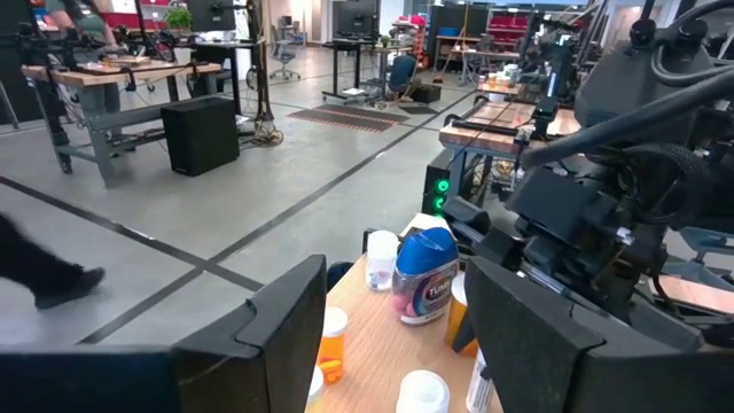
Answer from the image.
The answer for where the white cap located at (424, 388) is vertically in the image relative to the white bottle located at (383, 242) is down.
the depth move for the white bottle to reach the white cap located at (424, 388), relative to the camera, is closer
Horizontal side of the white cap located at (424, 388) where the fingertips appear: left
